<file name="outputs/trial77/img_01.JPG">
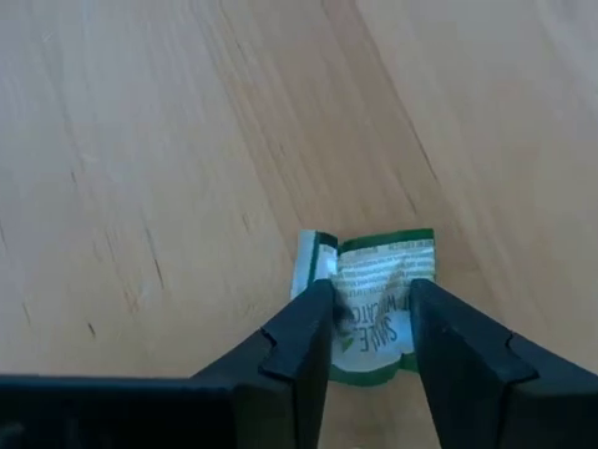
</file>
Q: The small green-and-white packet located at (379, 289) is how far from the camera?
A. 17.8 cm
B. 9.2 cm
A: B
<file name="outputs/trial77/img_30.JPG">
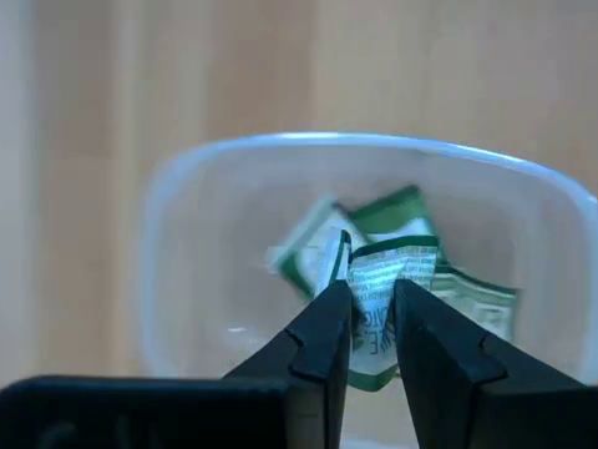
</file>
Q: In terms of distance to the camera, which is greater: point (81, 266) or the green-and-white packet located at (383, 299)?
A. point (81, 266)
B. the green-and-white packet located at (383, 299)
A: A
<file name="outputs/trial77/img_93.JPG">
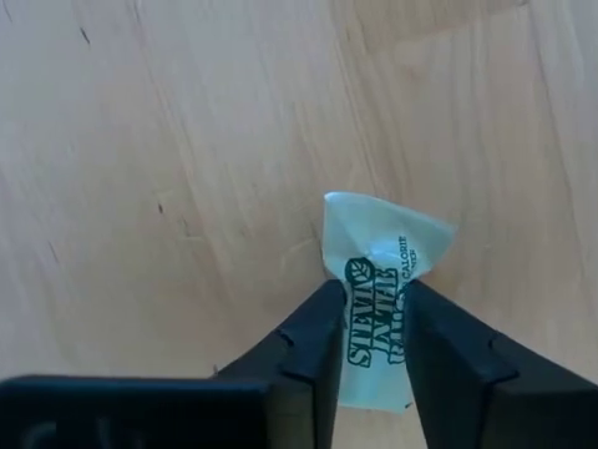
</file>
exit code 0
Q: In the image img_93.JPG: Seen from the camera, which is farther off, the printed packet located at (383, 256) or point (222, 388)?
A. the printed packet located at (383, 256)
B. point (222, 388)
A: A
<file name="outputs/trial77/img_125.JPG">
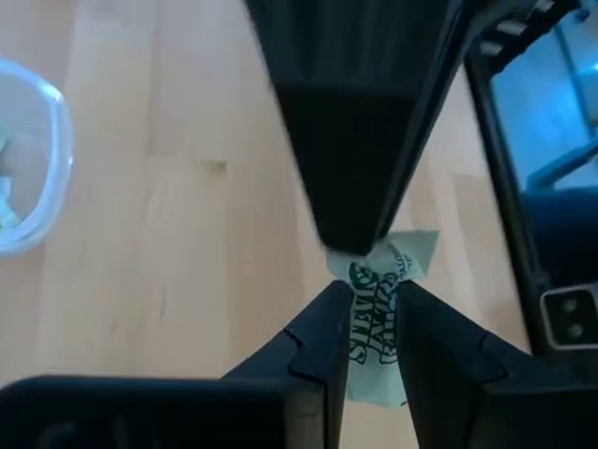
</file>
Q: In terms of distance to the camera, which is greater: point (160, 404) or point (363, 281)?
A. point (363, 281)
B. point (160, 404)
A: A
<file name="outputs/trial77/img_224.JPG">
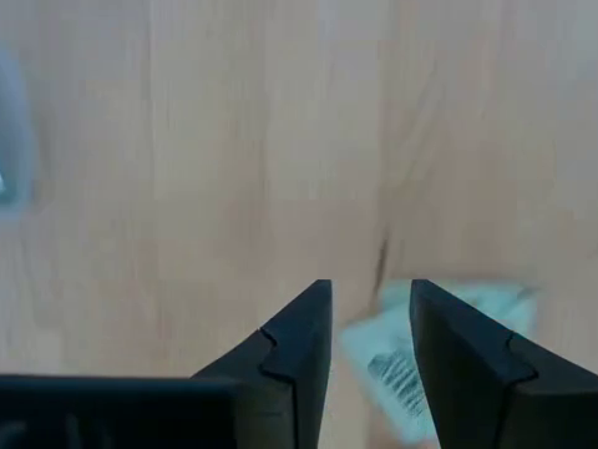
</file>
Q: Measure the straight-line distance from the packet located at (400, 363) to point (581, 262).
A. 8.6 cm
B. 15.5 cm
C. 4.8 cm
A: A
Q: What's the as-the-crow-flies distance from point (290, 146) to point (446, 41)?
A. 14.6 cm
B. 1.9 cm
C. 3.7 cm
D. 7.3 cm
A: D
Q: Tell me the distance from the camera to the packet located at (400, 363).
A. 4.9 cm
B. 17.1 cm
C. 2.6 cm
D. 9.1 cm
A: B
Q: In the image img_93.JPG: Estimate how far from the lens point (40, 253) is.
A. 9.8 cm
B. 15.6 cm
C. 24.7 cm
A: A
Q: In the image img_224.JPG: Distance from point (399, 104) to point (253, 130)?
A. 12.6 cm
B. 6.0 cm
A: B
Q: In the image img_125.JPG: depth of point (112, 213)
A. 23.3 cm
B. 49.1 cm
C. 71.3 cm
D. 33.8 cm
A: A
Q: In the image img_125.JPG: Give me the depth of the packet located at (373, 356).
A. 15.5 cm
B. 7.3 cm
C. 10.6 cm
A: C
